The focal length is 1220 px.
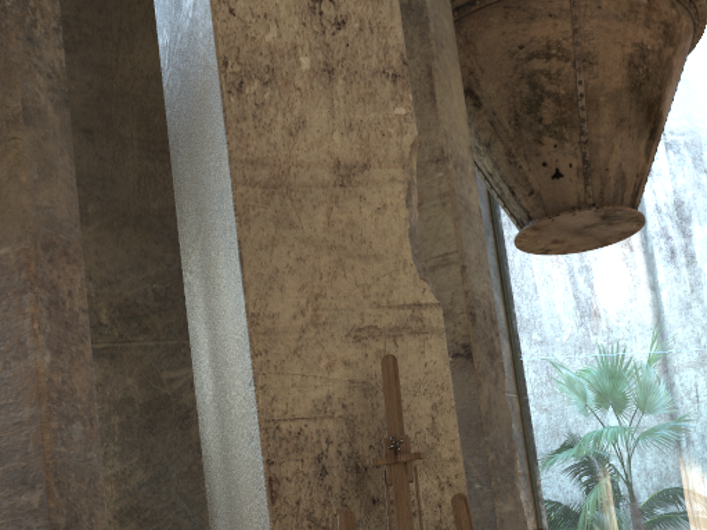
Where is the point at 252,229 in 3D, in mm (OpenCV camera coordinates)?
(-304, -103, 3781)

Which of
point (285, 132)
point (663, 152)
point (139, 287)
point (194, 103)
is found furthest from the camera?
point (663, 152)

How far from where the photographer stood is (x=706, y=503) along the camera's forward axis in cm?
4921

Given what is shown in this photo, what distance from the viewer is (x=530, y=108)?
7.30 m

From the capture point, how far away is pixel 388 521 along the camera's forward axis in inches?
128

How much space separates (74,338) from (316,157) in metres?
1.70

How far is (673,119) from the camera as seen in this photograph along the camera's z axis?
5301cm

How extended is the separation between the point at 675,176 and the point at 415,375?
173 feet

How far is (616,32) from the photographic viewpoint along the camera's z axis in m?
7.22

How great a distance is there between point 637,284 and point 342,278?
163 feet

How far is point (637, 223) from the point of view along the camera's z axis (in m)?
7.59

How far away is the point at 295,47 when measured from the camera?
4026mm

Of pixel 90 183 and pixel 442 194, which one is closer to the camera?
pixel 442 194

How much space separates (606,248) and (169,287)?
45.6 meters

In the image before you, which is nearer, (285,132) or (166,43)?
(285,132)

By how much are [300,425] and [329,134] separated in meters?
0.95

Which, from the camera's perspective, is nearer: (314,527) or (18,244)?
(314,527)

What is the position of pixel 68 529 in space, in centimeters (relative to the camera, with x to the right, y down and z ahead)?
(-111, 103, 475)

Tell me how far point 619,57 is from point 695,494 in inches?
1728

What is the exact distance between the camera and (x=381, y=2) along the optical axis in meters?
4.17

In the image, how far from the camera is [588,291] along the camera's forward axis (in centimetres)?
5205

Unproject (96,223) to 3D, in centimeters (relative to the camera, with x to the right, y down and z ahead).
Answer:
(-150, -23, 736)

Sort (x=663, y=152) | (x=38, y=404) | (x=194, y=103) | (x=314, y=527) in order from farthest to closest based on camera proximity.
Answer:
(x=663, y=152), (x=38, y=404), (x=194, y=103), (x=314, y=527)
